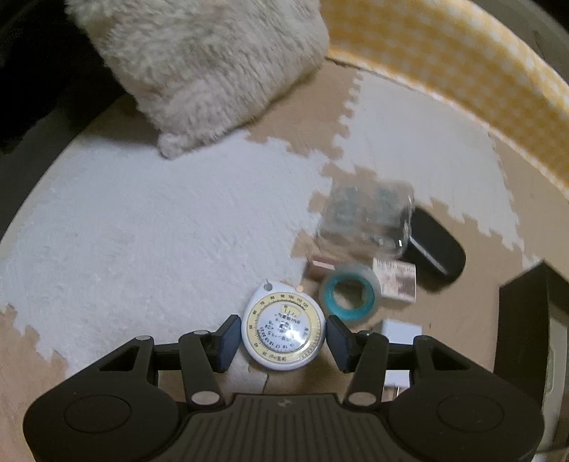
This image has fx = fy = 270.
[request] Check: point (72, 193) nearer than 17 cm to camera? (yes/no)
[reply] no
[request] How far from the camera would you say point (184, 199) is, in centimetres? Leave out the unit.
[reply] 22.8
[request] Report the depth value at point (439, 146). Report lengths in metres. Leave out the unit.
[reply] 0.316
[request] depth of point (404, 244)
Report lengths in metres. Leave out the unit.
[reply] 0.193
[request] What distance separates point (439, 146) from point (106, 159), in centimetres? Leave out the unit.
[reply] 44.4
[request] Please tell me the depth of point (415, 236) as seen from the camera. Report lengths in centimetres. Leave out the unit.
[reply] 20.4
